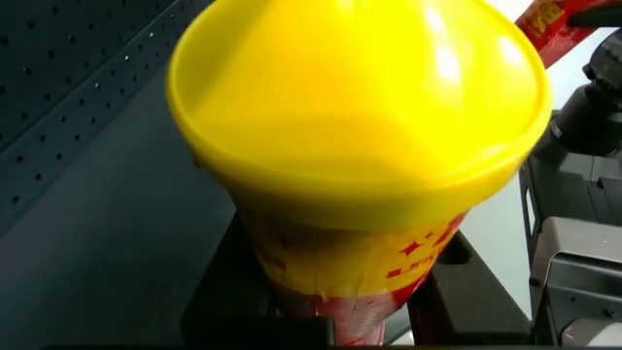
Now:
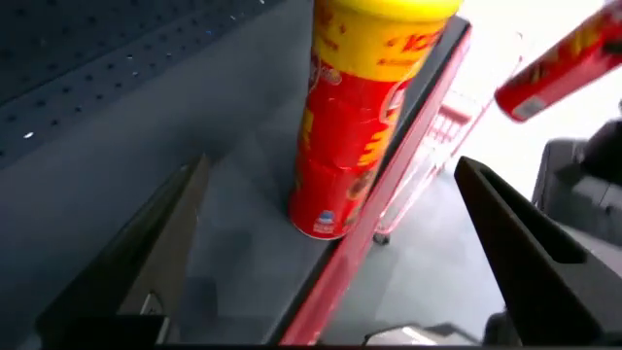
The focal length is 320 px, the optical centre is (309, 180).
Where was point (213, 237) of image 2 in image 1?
out of view
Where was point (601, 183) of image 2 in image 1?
[585, 159]
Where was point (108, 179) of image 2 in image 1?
out of view
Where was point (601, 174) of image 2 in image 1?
[582, 149]
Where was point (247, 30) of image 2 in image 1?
[160, 86]
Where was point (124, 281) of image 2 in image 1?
on the gripper
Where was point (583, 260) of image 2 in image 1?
on the gripper
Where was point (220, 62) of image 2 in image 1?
[135, 140]
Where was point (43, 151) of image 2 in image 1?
out of view
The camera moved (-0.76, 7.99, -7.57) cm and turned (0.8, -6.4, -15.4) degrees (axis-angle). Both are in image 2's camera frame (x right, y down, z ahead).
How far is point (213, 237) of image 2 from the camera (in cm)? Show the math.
In image 1: out of view, so can't triangulate
Depth by eye ≈ 28.0 cm
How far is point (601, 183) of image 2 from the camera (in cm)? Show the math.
In image 1: (585, 159)
Lens distortion: small
With the camera's turn undone = (585, 159) rotated by (-0.8, 6.4, 15.4) degrees = (649, 249)
Shift in y = 249 - 183 = 66 px
Pixels from centre = 249 - 180 = 69 px
Depth = (focal length · move down - pixels from centre · move ahead) / shift = (320 · 7.99 - 69 · (-7.57)) / 66 = (2556.8 - (-522.33)) / 66 = 3079.13 / 66 = 46.7 cm
